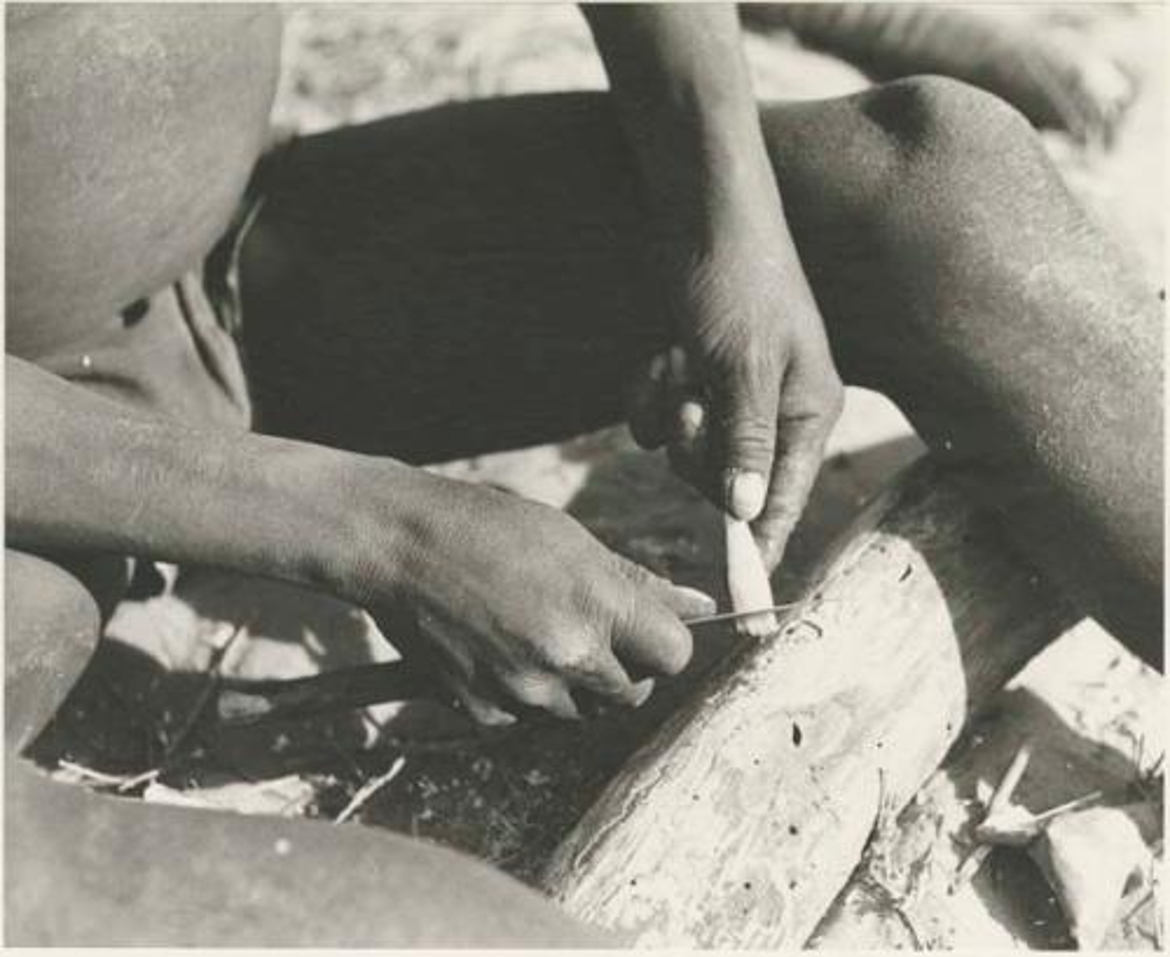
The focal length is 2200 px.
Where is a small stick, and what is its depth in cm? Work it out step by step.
Location: (990, 810)
Edges: (953, 892), (1028, 740)
Size in the image = sqrt((1028 - 953)^2 + (892 - 740)^2) = 169 px
Real size ≈ 7.6 cm
Depth = focal length * real size / size in the image = 2200 * 7.6 / 169 = 98.9 cm
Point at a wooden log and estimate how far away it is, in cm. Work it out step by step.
Location: (810, 733)
Edges: (614, 930), (1002, 541)
Size in the image = sqrt((1002 - 614)^2 + (930 - 541)^2) = 549 px
Real size ≈ 21.6 cm
Depth = focal length * real size / size in the image = 2200 * 21.6 / 549 = 86.6 cm
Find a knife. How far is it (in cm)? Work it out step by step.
Location: (361, 686)
Edges: (216, 710), (796, 602)
Size in the image = sqrt((796 - 216)^2 + (710 - 602)^2) = 590 px
Real size ≈ 24.6 cm
Depth = focal length * real size / size in the image = 2200 * 24.6 / 590 = 91.7 cm
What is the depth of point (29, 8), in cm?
87.1
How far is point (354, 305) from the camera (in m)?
0.979
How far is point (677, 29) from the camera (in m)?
0.943
